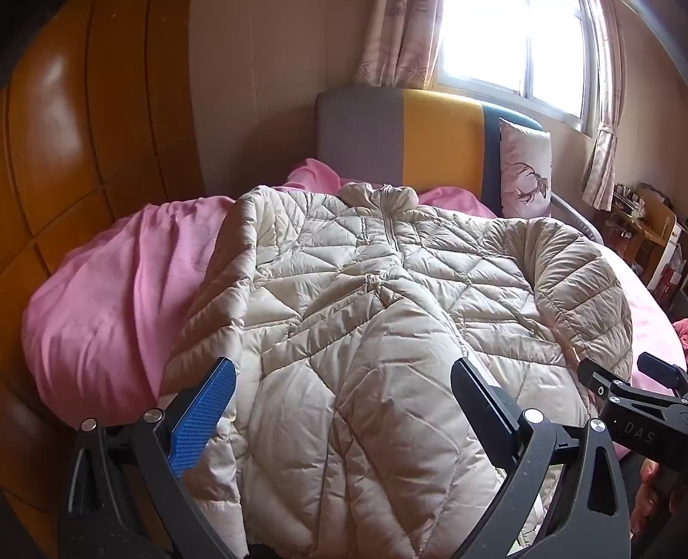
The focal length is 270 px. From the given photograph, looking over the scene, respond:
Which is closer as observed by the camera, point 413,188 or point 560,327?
point 560,327

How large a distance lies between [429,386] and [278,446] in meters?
0.11

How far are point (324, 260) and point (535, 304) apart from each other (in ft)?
0.86

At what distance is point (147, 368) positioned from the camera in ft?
0.76

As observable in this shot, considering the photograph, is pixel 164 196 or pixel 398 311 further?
pixel 164 196

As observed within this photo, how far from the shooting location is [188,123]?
3.936ft

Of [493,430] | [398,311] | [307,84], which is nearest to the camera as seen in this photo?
[493,430]

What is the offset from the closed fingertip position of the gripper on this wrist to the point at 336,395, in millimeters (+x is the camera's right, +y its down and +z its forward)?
(-6, 40, 41)

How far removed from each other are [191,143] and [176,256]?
1.36 meters

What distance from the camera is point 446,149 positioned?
3.195ft

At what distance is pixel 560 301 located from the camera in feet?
0.69

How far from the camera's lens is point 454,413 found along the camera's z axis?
0.12 m

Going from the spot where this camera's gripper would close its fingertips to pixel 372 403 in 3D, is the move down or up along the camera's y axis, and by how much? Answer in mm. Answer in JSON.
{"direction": "down", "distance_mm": 33}

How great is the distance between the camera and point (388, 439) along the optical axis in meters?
0.12

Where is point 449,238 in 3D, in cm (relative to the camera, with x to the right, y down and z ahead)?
(15.9, -7.5, 38.6)

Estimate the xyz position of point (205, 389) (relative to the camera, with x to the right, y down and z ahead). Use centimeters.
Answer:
(-5.1, 3.7, 8.2)

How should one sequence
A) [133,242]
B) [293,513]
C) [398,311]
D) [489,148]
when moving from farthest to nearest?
[489,148], [133,242], [398,311], [293,513]

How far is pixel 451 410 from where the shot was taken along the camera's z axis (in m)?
0.12

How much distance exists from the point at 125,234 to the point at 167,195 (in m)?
0.85

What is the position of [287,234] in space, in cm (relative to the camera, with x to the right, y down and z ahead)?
(-8.5, -7.5, 37.3)

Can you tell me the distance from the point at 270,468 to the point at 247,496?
3.2cm

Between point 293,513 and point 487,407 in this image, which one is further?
point 293,513

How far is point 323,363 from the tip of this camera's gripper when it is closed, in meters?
0.07

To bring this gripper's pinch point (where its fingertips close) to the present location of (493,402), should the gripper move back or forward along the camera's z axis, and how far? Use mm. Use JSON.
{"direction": "back", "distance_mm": 59}

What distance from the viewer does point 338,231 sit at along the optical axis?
393 millimetres

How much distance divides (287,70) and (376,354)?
1521 millimetres

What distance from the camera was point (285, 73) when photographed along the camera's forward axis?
105.8 cm
